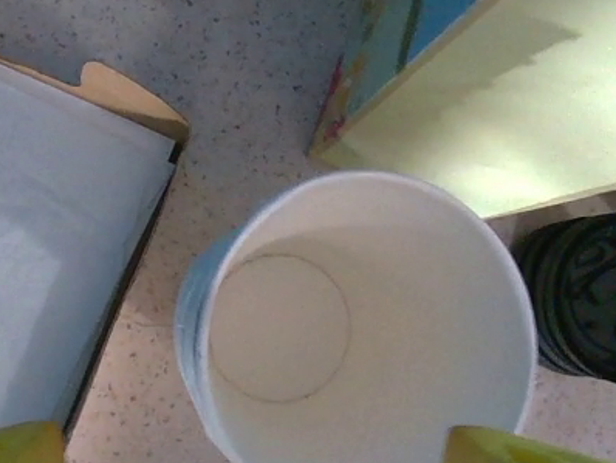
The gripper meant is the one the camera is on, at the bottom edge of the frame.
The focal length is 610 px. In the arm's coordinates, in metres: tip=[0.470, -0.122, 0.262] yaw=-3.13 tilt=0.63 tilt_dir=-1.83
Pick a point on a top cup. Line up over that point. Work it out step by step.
Top cup: at (367, 344)
Going straight down, the gripper lands at: (170, 353)
Error right in the picture ≈ 0.073 m
Error up in the picture ≈ 0.010 m
Picture right, in the arm's axes = (cos(yaw), sin(yaw)) = (cos(-3.13), sin(-3.13)) = (-1.000, -0.012)
Picture up, in the arm's axes = (-sin(yaw), cos(yaw)) = (0.012, -1.000)
Move = error right × picture right + error up × picture up = 0.073 × (-1.000, -0.012) + 0.010 × (0.012, -1.000) = (-0.073, -0.011) m
New position = tip + move = (0.470, -0.122) + (-0.073, -0.011) = (0.397, -0.133) m
Length of the move = √((-0.073)² + (-0.011)²) = 0.074 m
Lined up already (within 0.02 m)? 0.074 ≥ 0.02, so no
